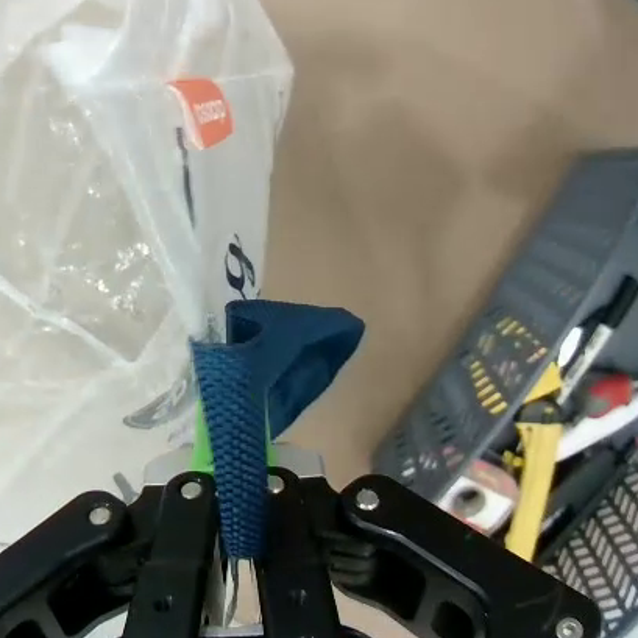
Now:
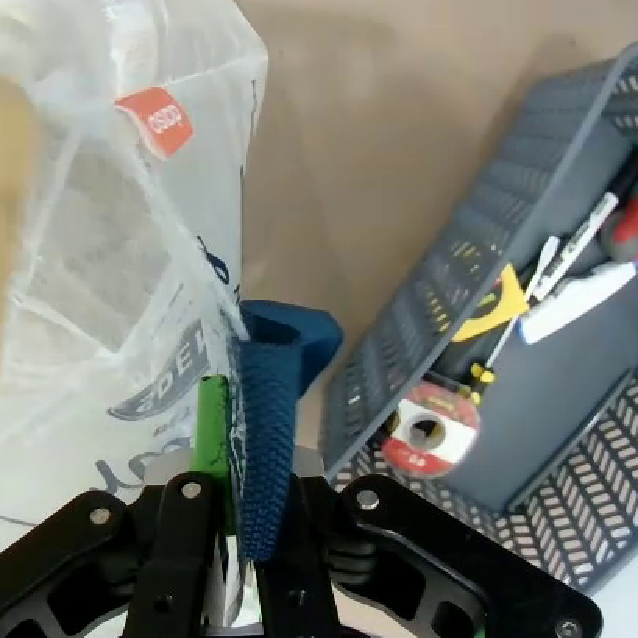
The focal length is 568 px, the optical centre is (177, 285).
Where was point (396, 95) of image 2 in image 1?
[444, 176]
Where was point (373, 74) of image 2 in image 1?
[422, 155]
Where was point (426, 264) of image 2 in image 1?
[471, 340]
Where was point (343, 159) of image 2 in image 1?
[393, 239]
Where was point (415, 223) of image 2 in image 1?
[460, 299]
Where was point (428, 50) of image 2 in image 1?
[474, 131]
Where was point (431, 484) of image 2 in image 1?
hidden
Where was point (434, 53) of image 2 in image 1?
[480, 134]
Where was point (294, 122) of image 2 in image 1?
[346, 203]
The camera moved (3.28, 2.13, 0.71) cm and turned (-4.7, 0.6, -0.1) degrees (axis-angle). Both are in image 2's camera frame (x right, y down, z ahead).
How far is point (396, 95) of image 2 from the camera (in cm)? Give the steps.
Same point in image 1: (444, 176)
Lens distortion: too large to triangulate
Depth by eye ≈ 32.9 cm
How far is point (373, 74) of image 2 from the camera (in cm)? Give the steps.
Same point in image 1: (422, 155)
Lens distortion: too large to triangulate
Depth by eye ≈ 32.8 cm
